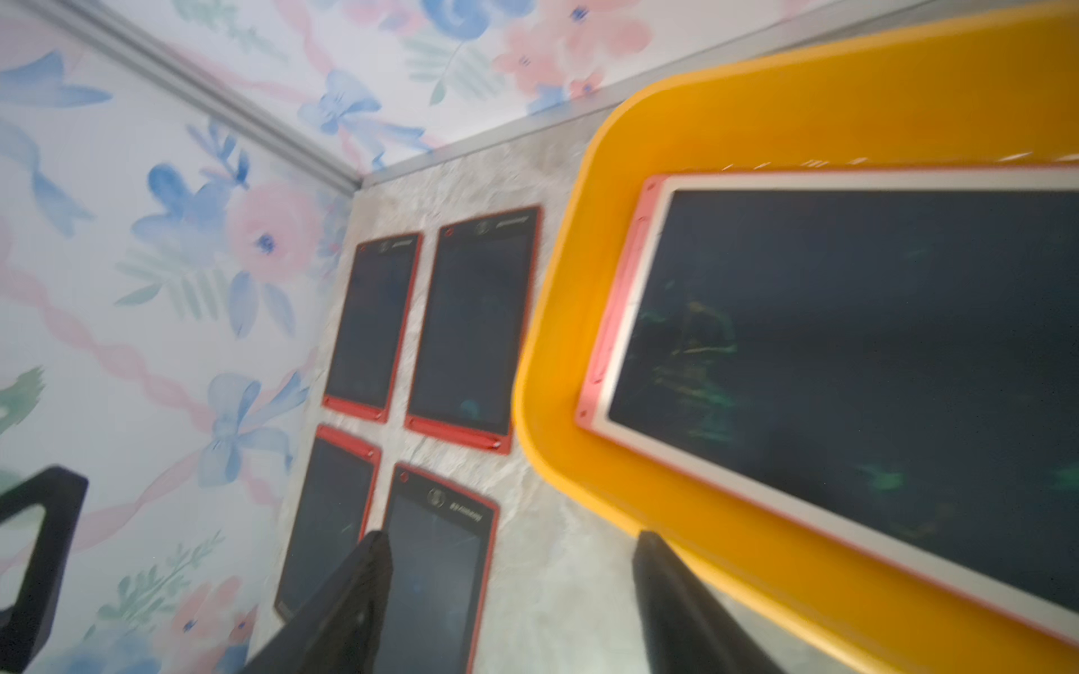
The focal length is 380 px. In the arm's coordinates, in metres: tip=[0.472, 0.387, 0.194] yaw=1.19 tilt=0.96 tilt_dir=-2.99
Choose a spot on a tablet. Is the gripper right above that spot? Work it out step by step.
Tablet: at (837, 352)
Going straight down, the gripper lands at: (681, 510)
Error right in the image ≈ 0.086 m
Error up in the image ≈ 0.079 m
Image right, in the arm's axes = (cos(yaw), sin(yaw)) = (cos(1.19), sin(1.19)) = (0.372, 0.928)
Image up, in the arm's axes = (-sin(yaw), cos(yaw)) = (-0.928, 0.372)
Move = error right · image right + error up · image up = 0.086 · (0.372, 0.928) + 0.079 · (-0.928, 0.372) = (-0.041, 0.109) m
New position = tip + move = (0.472, 0.387) + (-0.041, 0.109) = (0.431, 0.496) m
Length of the move = √((-0.041)² + 0.109²) = 0.116 m
Lined up (within 0.02 m)? 0.116 ≥ 0.02, so no
